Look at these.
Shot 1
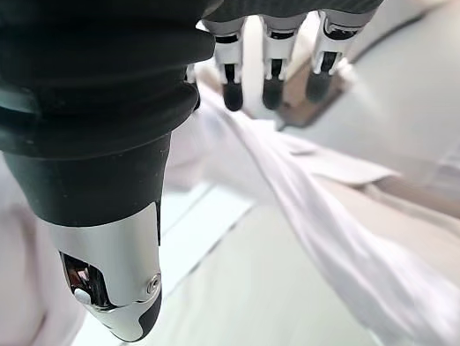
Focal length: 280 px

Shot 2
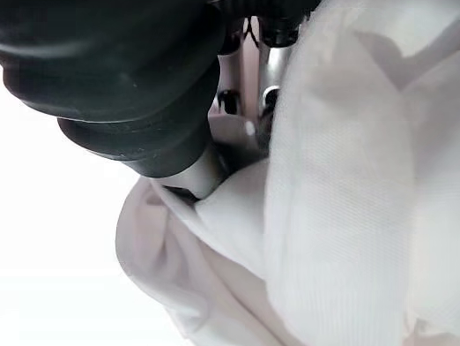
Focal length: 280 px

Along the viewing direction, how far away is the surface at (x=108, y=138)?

From the look of it, the surface at (x=108, y=138) is 6.3 cm from the camera.

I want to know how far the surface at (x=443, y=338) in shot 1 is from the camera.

Relative to the camera, the surface at (x=443, y=338) in shot 1 sits at a depth of 27.2 cm.

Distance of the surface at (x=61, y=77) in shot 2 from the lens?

The surface at (x=61, y=77) in shot 2 is at a depth of 5.3 cm.

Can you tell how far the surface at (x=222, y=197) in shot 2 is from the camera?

The distance from the camera to the surface at (x=222, y=197) in shot 2 is 8.2 cm.

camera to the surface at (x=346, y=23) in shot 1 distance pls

The surface at (x=346, y=23) in shot 1 sits 11.4 cm from the camera.

